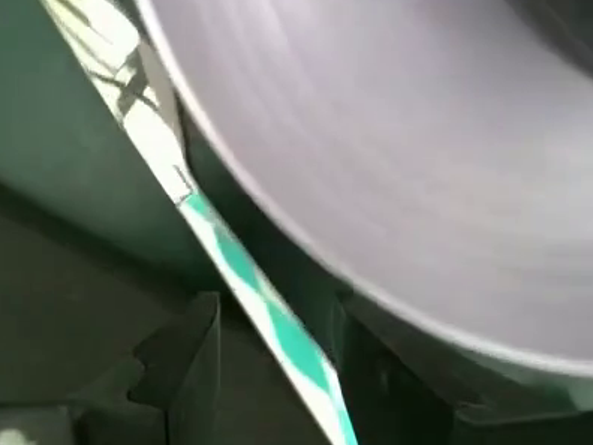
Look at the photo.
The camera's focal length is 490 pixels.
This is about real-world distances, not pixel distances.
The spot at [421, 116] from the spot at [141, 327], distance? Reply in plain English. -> Somewhere around 4.1 inches.
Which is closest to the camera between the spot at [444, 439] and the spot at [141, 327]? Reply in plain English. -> The spot at [444, 439] is in front.
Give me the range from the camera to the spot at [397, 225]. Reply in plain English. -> Its depth is about 5.1 inches.
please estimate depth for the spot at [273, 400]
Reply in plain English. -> Its depth is about 5.8 inches.
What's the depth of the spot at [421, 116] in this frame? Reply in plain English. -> Approximately 5.7 inches.
